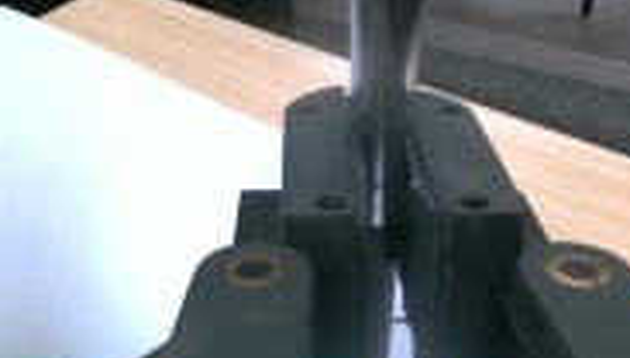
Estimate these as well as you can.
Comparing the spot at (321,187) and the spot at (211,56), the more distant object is the spot at (211,56).
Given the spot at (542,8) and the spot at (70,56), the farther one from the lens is the spot at (542,8).
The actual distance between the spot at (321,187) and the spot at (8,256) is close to 31 cm.
